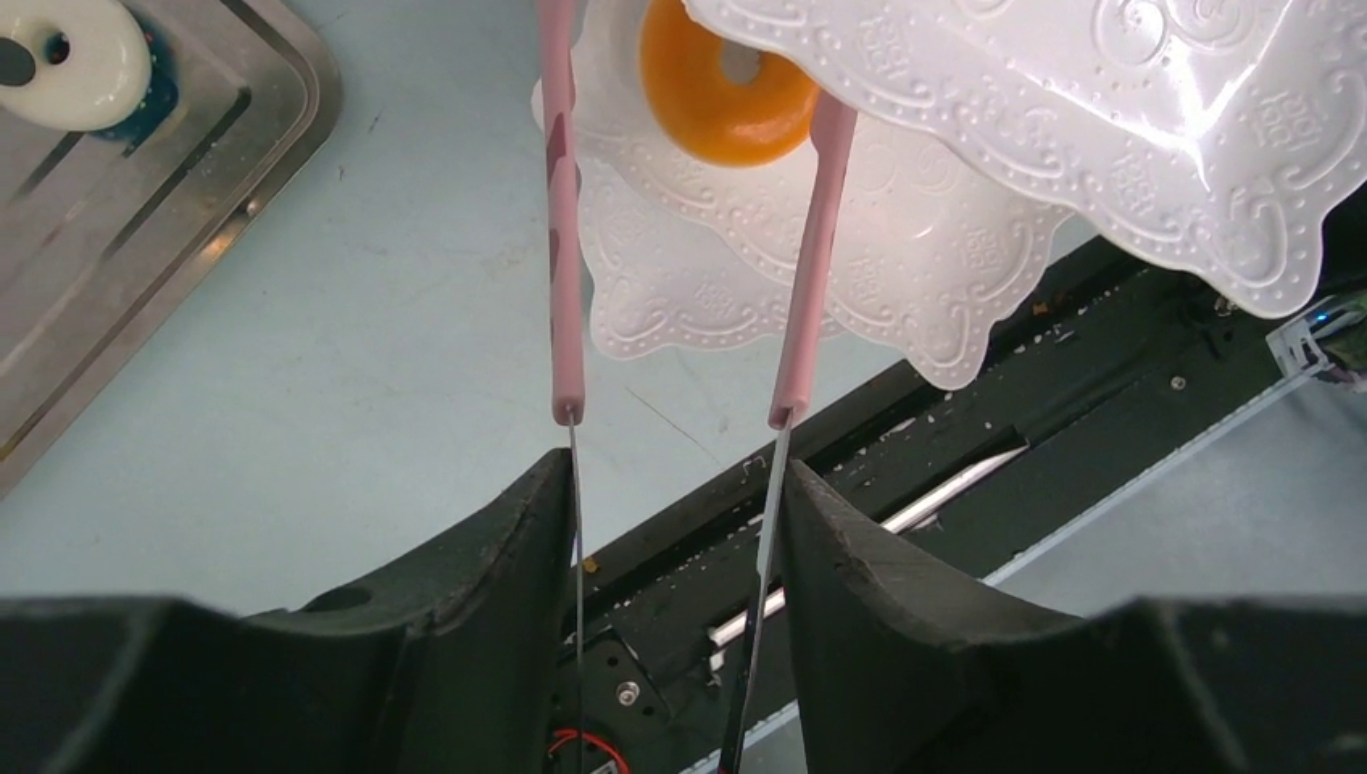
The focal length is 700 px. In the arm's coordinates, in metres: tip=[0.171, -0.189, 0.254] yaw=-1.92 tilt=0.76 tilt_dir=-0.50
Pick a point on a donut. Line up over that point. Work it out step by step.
Donut: pixel (732, 121)
Spot straight below the gripper: (619, 364)
Offset right in the image ≈ 0.030 m
Offset up in the image ≈ 0.095 m
Image right, in the arm's axes = (cos(yaw), sin(yaw)) = (cos(-1.92), sin(-1.92)) = (-0.342, -0.940)
Image up, in the arm's axes = (-sin(yaw), cos(yaw)) = (0.940, -0.342)
Move = offset right * image right + offset up * image up = 0.030 * (-0.342, -0.940) + 0.095 * (0.940, -0.342) = (0.079, -0.061) m
Target = tip + move = (0.171, -0.189) + (0.079, -0.061) = (0.250, -0.250) m
Distance to move = sqrt(0.079^2 + (-0.061)^2) = 0.100 m
Already lined up (within 0.02 m)? 0.100 >= 0.02, so no
